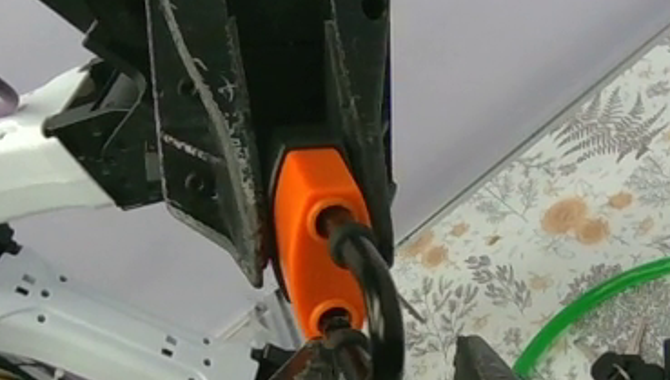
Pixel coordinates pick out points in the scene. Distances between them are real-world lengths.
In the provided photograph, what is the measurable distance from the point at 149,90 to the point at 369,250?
0.706 ft

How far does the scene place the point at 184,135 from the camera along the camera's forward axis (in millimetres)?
253

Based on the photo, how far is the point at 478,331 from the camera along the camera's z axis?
688 mm

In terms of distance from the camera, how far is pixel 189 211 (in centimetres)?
25.0

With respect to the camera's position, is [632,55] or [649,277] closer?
[649,277]

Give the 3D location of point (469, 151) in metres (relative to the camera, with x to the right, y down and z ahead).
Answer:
(0.158, -0.043, 0.914)

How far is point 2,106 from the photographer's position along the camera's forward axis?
420 mm

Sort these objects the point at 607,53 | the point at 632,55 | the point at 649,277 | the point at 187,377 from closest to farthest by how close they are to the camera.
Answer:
the point at 187,377 → the point at 649,277 → the point at 632,55 → the point at 607,53

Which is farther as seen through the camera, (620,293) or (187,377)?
(620,293)

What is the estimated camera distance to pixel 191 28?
0.224 metres

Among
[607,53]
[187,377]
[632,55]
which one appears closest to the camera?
[187,377]

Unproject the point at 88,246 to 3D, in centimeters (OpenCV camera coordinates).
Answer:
(-25.9, 6.1, 85.0)

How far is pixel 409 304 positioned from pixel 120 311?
1.003 feet

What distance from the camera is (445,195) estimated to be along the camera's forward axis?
92.3cm

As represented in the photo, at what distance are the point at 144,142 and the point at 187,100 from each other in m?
0.129

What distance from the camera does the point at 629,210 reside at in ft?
2.221

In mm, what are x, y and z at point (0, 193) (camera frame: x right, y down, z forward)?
(-176, 3, 431)

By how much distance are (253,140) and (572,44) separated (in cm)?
75.6

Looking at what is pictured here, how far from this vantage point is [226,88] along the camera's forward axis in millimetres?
216

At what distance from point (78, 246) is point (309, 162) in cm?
71.0

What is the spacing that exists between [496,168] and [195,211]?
68.2 centimetres

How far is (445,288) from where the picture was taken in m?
0.754
